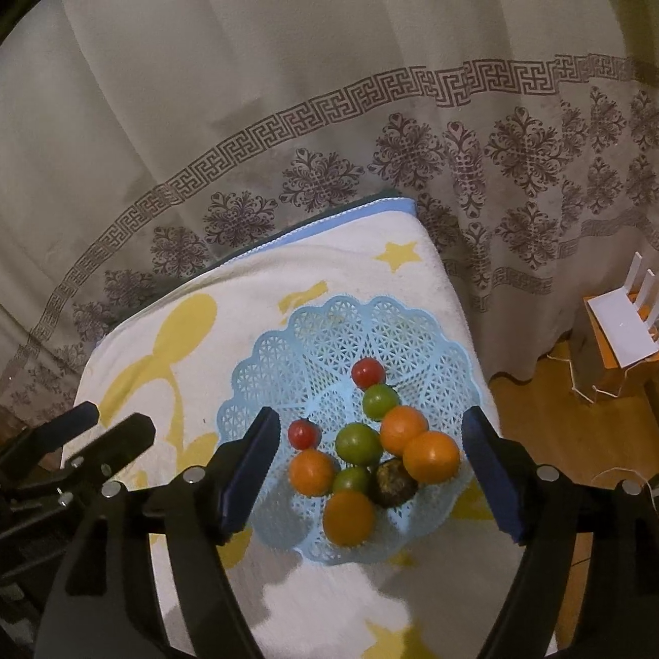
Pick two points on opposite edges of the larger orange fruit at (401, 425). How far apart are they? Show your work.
Physical size ≈ 3.7 cm
Edges: (382, 446), (417, 410)
Size in pixels = sqrt((417 - 382)^2 + (446 - 410)^2) = 50 px
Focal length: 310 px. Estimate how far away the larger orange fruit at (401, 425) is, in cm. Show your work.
Depth = focal length * physical size / size in pixels = 310 * 3.7 / 50 = 22.9 cm
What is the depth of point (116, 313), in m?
0.585
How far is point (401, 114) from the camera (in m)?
0.378
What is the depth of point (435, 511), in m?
0.168
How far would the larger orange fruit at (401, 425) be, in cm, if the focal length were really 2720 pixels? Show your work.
Depth = focal length * physical size / size in pixels = 2720 * 3.7 / 50 = 201.3 cm
